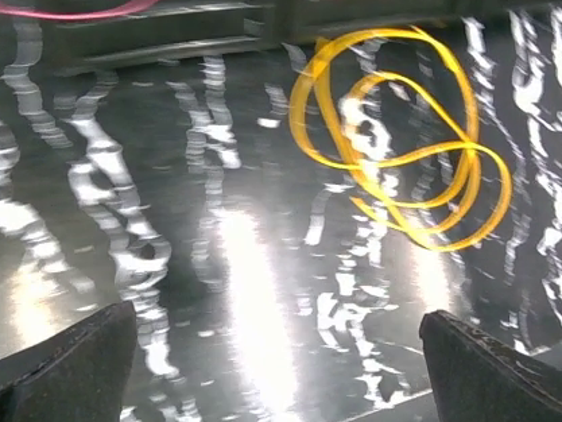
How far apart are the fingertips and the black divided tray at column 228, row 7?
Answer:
about 7.5 inches
